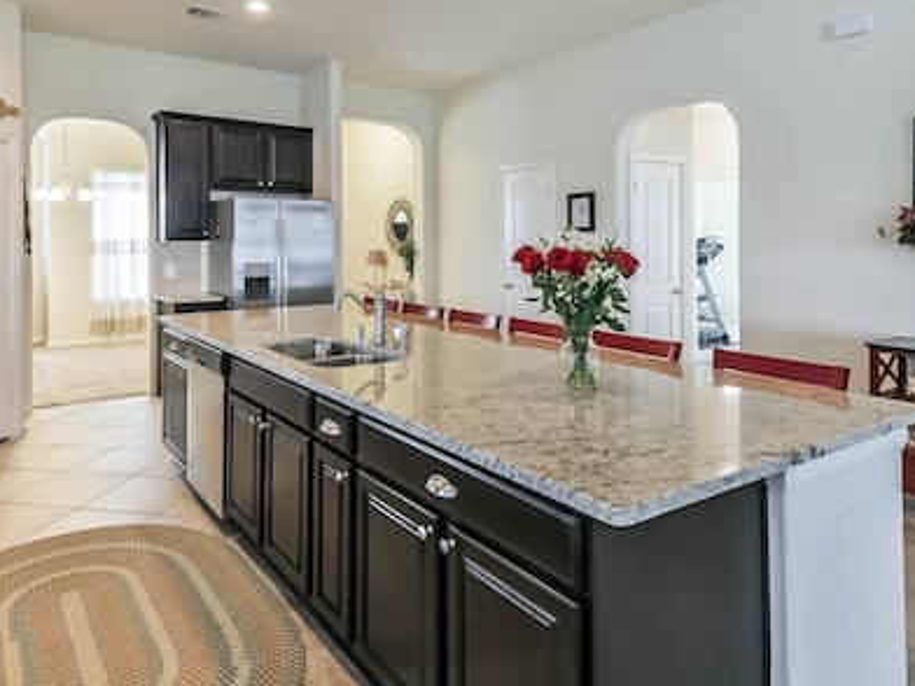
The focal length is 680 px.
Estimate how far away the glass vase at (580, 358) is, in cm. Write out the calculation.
Edge pixels: (576, 336), (587, 390)
True size: about 16.9 cm
Size in the image = sqrt((587 - 576)^2 + (390 - 336)^2) = 55 px
Depth = focal length * true size / size in the image = 680 * 16.9 / 55 = 208.9 cm
